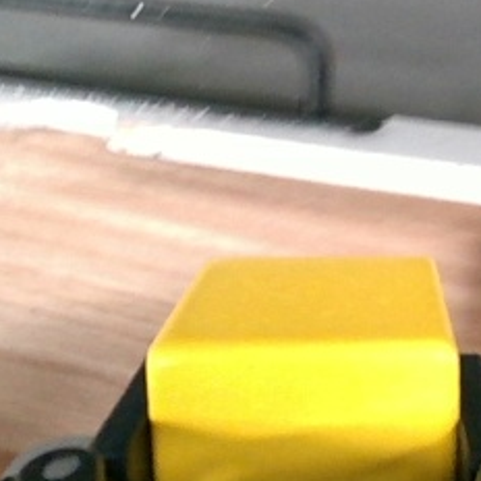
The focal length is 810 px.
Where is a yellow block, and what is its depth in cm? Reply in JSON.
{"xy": [299, 374], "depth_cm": 12.2}
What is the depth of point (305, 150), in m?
0.228
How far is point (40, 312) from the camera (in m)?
0.319
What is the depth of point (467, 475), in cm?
12.4
